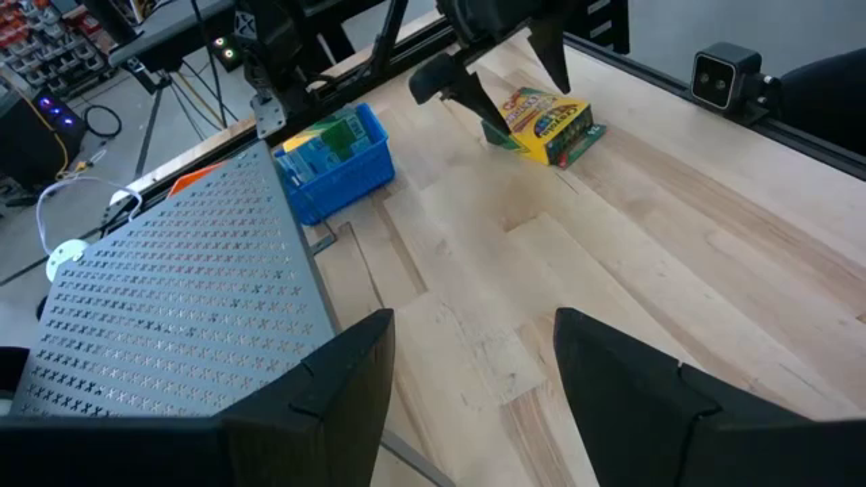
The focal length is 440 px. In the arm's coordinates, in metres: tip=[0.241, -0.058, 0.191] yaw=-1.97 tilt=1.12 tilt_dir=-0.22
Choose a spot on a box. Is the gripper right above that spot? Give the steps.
Box: at (548, 119)
Spot straight below the gripper: below the picture
Error right in the picture ≈ 0.043 m
Error up in the picture ≈ 0.333 m
Picture right, in the arm's axes = (cos(yaw), sin(yaw)) = (cos(-1.97), sin(-1.97)) = (-0.389, -0.921)
Picture up, in the arm's axes = (-sin(yaw), cos(yaw)) = (0.921, -0.389)
Move = error right × picture right + error up × picture up = 0.043 × (-0.389, -0.921) + 0.333 × (0.921, -0.389) = (0.290, -0.169) m
Target = tip + move = (0.241, -0.058) + (0.290, -0.169) = (0.531, -0.227) m
Distance to move = √(0.290² + (-0.169)²) = 0.336 m
Lined up (within 0.02 m)? 0.336 ≥ 0.02, so no
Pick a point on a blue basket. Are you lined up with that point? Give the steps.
Blue basket: at (338, 187)
Spot straight below the gripper: below the picture
Error right in the picture ≈ -0.195 m
Error up in the picture ≈ 0.326 m
Picture right, in the arm's axes = (cos(yaw), sin(yaw)) = (cos(-1.97), sin(-1.97)) = (-0.389, -0.921)
Picture up, in the arm's axes = (-sin(yaw), cos(yaw)) = (0.921, -0.389)
Move = error right × picture right + error up × picture up = -0.195 × (-0.389, -0.921) + 0.326 × (0.921, -0.389) = (0.376, 0.053) m
Target = tip + move = (0.241, -0.058) + (0.376, 0.053) = (0.617, -0.005) m
Distance to move = √(0.376² + 0.053²) = 0.380 m
Lined up (within 0.02 m)? 0.380 ≥ 0.02, so no
